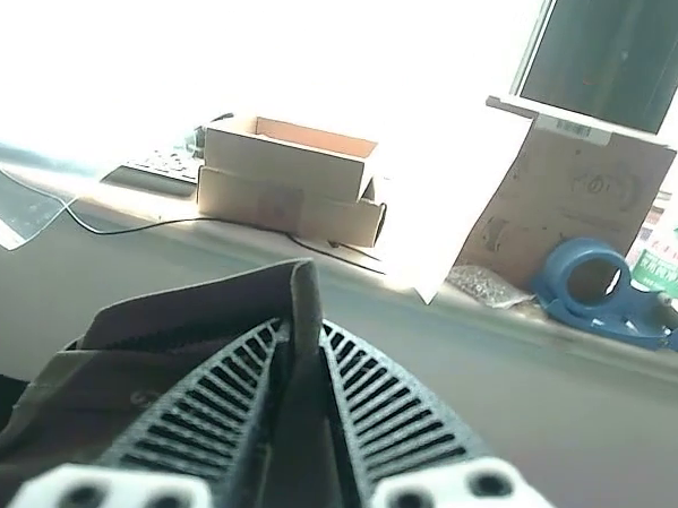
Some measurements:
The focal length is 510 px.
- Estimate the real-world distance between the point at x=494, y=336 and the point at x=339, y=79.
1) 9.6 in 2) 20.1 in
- 2)
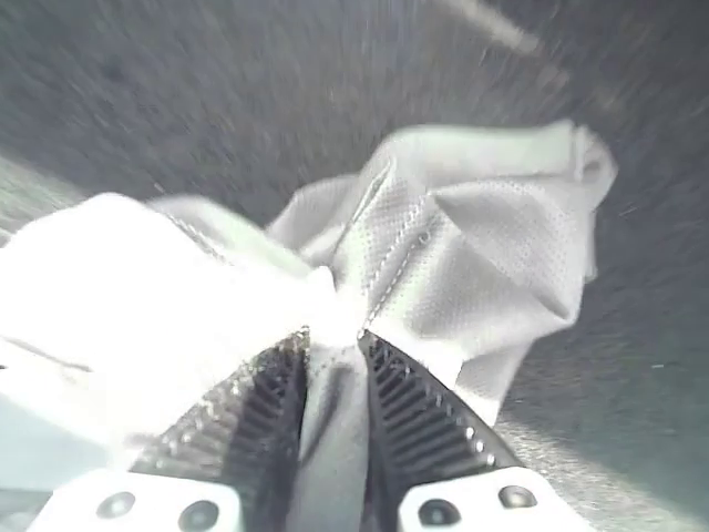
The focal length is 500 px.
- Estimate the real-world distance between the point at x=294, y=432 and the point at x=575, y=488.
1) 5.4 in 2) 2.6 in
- 1)
